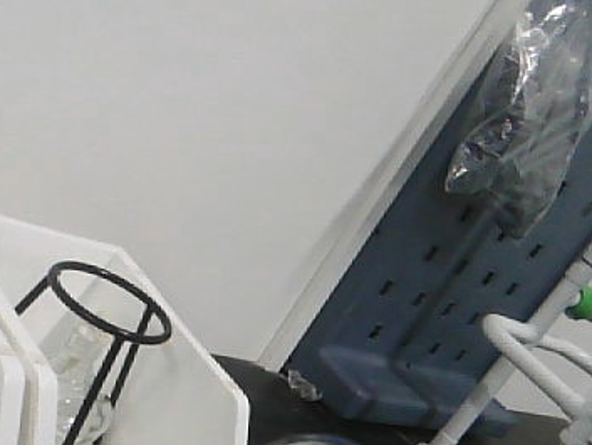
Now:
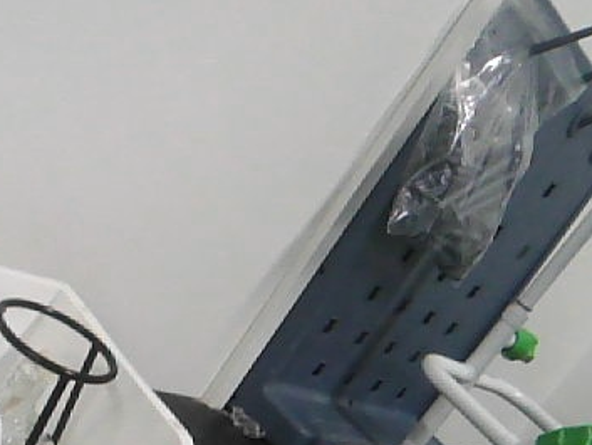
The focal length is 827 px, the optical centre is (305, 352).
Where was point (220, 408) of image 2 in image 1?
[276, 371]
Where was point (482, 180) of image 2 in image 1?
[545, 134]
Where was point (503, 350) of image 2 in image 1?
[568, 309]
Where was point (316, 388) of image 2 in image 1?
[372, 351]
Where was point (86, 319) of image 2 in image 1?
[141, 282]
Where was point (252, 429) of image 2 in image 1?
[308, 391]
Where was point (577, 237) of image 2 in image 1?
out of view
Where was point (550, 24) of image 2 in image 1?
out of view
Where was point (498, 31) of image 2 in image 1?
out of view
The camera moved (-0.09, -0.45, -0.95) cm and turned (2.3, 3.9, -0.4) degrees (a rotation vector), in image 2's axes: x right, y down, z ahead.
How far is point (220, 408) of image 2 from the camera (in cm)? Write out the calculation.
Match in image 1: (276, 371)
Lens distortion: small
Without the rotation = (276, 371) rotated by (-2.3, -3.9, 0.4) degrees = (219, 404)
Parallax in y = 404 - 408 = -4 px, too small to triangulate
Depth by eye: about 92.0 cm
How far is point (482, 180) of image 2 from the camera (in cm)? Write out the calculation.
Match in image 1: (545, 134)
Lens distortion: small
Without the rotation = (545, 134) rotated by (-2.3, -3.9, 0.4) degrees = (484, 174)
Parallax in y = 174 - 180 = -6 px, too small to triangulate
Depth by eye: about 83.2 cm
